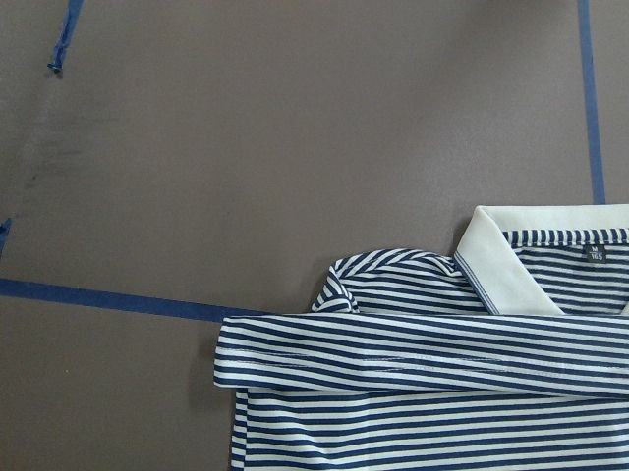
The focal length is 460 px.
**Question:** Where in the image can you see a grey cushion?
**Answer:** Not in the image

